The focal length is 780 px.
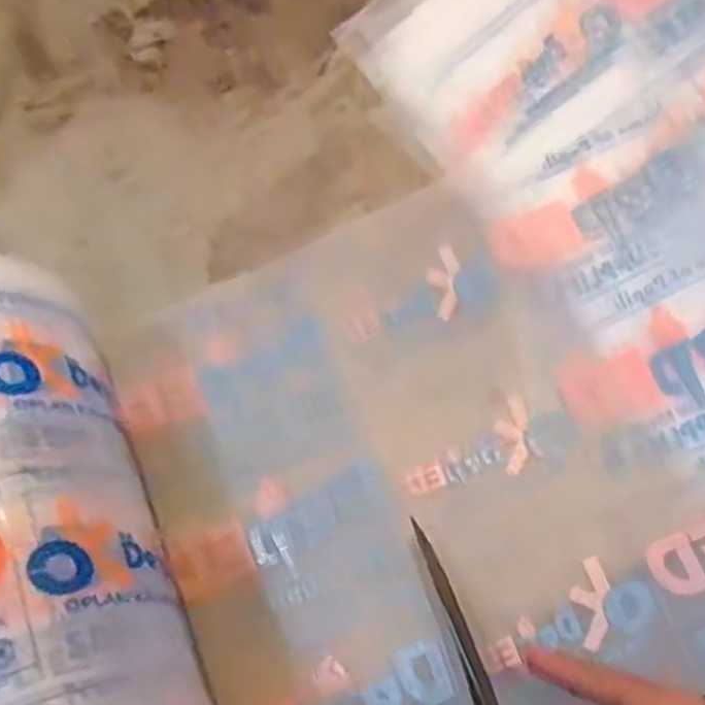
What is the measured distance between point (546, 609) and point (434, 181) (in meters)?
0.269

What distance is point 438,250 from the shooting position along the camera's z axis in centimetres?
47.5

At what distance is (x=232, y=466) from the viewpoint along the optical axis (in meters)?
0.449

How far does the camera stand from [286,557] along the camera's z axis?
0.418 meters

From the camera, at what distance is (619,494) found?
38.7cm

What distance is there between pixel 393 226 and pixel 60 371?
0.198 meters

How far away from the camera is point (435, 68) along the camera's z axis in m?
0.532

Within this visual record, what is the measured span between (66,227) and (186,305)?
101 millimetres

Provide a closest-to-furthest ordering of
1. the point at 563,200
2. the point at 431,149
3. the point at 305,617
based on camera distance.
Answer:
the point at 305,617 < the point at 563,200 < the point at 431,149

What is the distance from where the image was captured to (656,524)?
0.373m

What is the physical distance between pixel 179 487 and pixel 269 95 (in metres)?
0.271

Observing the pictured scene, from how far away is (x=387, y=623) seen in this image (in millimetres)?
382

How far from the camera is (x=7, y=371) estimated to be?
0.419 metres

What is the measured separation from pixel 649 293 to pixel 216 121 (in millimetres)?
308

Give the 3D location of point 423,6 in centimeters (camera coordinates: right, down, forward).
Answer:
(5.3, -22.5, 55.8)

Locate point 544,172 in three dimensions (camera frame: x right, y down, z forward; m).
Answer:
(0.117, -0.107, 0.473)

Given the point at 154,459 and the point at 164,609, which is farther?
the point at 154,459

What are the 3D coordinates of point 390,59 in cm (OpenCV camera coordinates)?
(3.1, -18.7, 54.9)

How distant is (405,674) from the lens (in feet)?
1.202

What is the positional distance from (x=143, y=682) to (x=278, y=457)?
13.9 cm

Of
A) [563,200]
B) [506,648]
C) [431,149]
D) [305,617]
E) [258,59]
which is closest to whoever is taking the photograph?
[506,648]

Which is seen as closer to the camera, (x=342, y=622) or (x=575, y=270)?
(x=342, y=622)

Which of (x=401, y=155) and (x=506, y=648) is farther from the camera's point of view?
(x=401, y=155)
